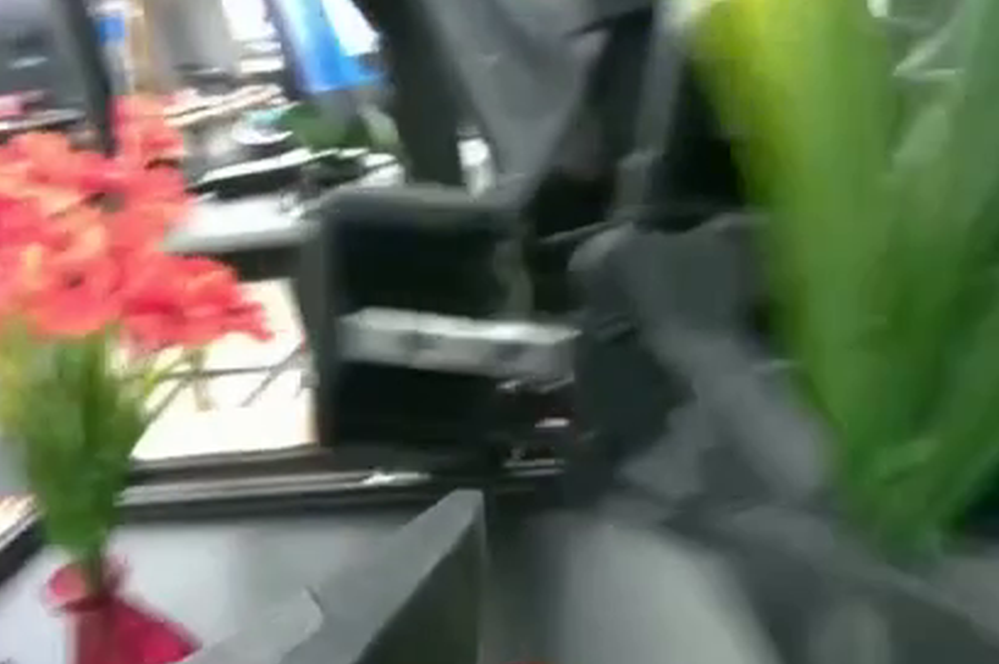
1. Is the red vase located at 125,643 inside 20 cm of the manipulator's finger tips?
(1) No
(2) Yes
(1)
